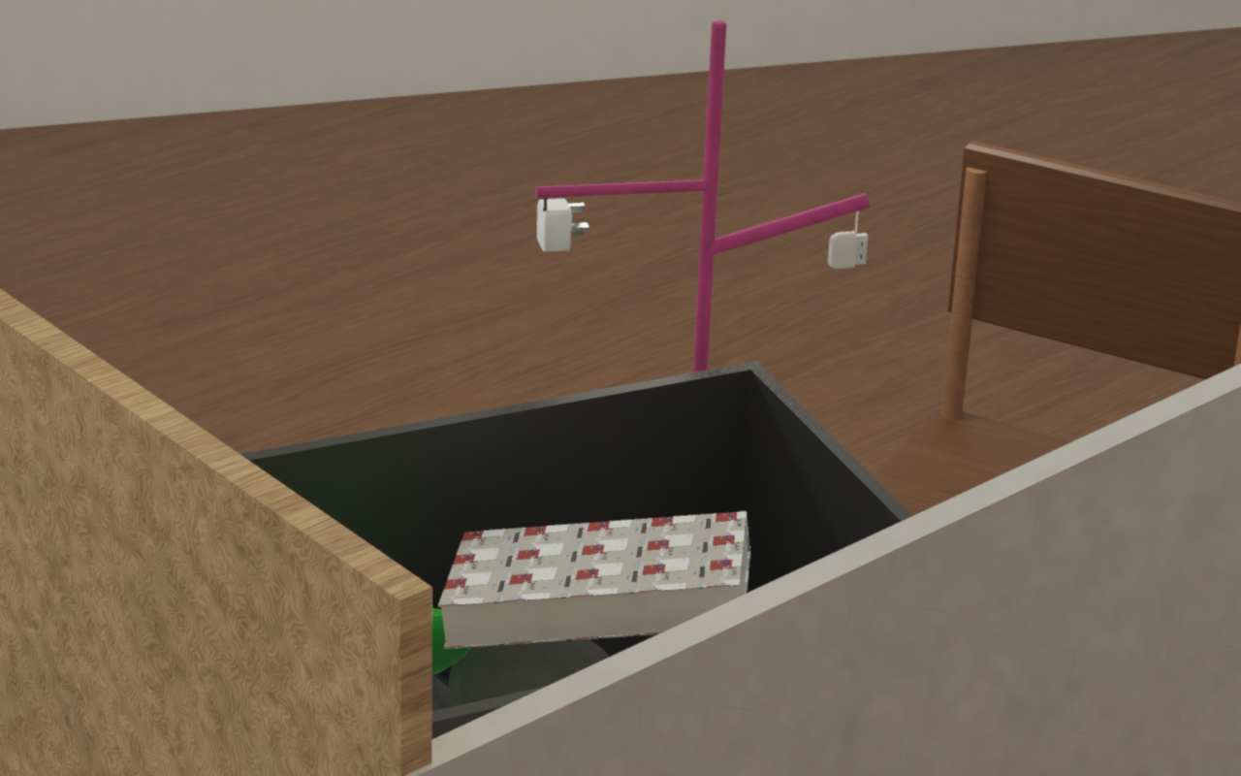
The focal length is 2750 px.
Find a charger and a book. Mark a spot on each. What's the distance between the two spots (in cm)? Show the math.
Charger: at (557, 224), depth: about 237.1 cm
Book: at (592, 579), depth: about 208.9 cm
Gap across the image: about 28.8 cm
Depth gap = 237.1 - 208.9 = 28.2 cm
Straight-line distance = sqrt(gap across the image^2 + depth gap^2) = sqrt(28.8^2 + 28.2^2) = 40.3 cm
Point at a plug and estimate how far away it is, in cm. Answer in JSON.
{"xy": [847, 249], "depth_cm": 245.6}
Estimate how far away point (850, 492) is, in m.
2.220
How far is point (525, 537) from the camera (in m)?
2.191
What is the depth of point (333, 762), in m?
1.465
